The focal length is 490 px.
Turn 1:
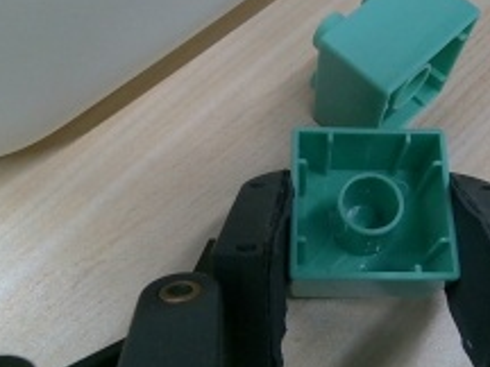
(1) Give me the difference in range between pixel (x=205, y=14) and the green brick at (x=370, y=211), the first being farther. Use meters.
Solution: About 0.030 metres.
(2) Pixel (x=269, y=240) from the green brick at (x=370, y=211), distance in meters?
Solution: approx 0.028 metres
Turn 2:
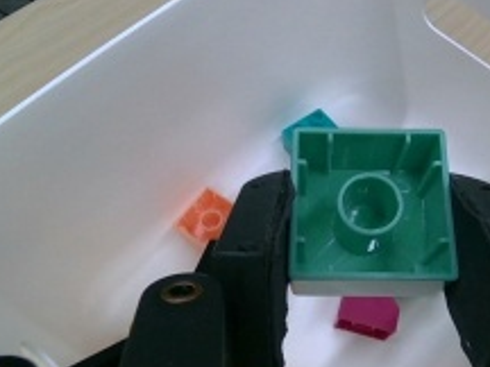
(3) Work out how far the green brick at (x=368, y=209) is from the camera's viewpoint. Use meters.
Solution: Approximately 0.092 metres.
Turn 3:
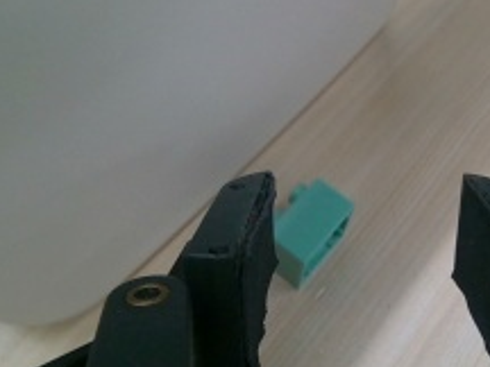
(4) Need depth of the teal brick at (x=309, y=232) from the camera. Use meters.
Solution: It's about 0.179 metres away.
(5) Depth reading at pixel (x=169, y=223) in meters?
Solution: That's 0.194 metres.
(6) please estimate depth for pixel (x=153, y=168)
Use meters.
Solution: Roughly 0.157 metres from the viewpoint.
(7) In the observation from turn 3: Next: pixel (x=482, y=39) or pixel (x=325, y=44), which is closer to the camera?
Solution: That's pixel (x=325, y=44).
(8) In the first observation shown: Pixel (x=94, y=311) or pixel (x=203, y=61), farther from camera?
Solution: Pixel (x=203, y=61) lies farther out.
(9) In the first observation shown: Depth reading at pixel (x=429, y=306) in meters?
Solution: I'd estimate 0.106 metres.
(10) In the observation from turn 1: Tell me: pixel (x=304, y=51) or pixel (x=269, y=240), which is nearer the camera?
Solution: Pixel (x=269, y=240) is the nearer one.
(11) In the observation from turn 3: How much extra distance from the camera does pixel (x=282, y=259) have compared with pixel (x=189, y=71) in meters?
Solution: By about 0.051 metres.
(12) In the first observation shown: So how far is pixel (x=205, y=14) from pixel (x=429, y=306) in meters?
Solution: About 0.088 metres.
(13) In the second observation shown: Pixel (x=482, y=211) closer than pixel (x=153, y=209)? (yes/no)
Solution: Yes.
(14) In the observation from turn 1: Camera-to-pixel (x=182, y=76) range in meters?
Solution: Depth: 0.135 metres.
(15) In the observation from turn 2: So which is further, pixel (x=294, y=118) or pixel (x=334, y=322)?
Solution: Pixel (x=294, y=118) is farther.
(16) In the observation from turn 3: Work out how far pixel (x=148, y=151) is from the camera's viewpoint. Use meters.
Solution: It's about 0.147 metres away.
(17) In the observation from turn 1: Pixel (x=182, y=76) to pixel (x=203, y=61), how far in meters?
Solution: About 0.007 metres.
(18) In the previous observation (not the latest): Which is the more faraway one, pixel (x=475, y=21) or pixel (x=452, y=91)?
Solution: It would be pixel (x=475, y=21).
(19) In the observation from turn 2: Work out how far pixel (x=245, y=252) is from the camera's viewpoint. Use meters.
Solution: Its depth is about 0.072 metres.
